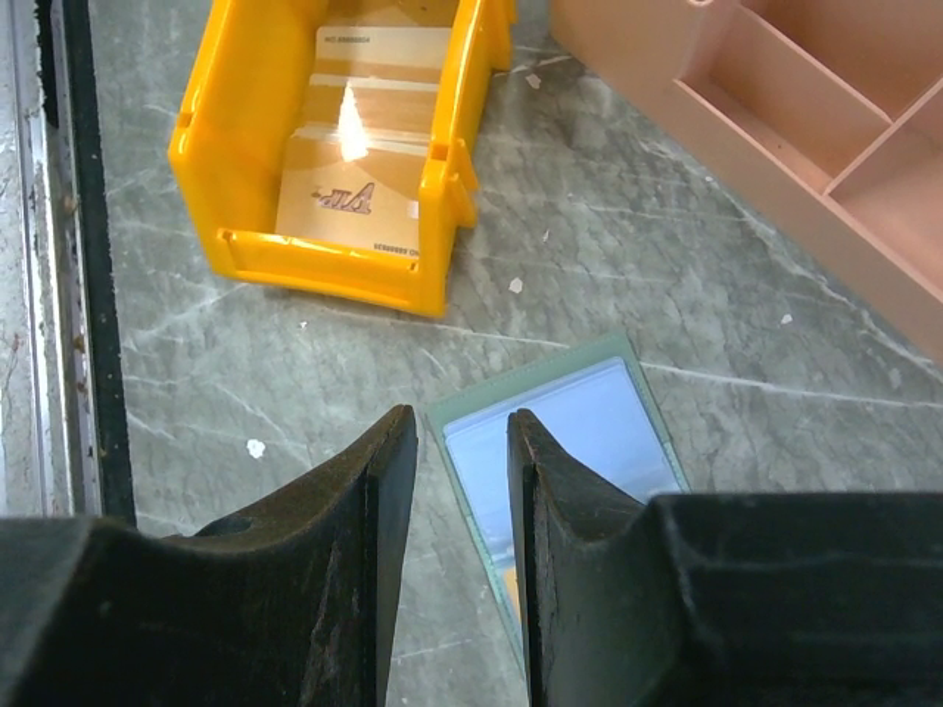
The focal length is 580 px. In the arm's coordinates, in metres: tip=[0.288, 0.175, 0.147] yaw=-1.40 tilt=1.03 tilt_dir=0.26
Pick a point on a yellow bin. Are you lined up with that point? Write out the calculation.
Yellow bin: at (251, 74)
Where the gripper would land, going straight down: (514, 422)
Error right in the image: about -0.117 m
Error up in the image: about 0.157 m
Image right, in the arm's axes = (cos(yaw), sin(yaw)) = (cos(-1.40), sin(-1.40)) = (0.170, -0.985)
Image up, in the arm's axes = (-sin(yaw), cos(yaw)) = (0.985, 0.170)
Move = error right * image right + error up * image up = -0.117 * (0.170, -0.985) + 0.157 * (0.985, 0.170) = (0.135, 0.142) m
New position = tip + move = (0.288, 0.175) + (0.135, 0.142) = (0.423, 0.317) m
Distance to move = sqrt(0.135^2 + 0.142^2) = 0.196 m
Lined up (within 0.02 m)? 0.196 >= 0.02, so no
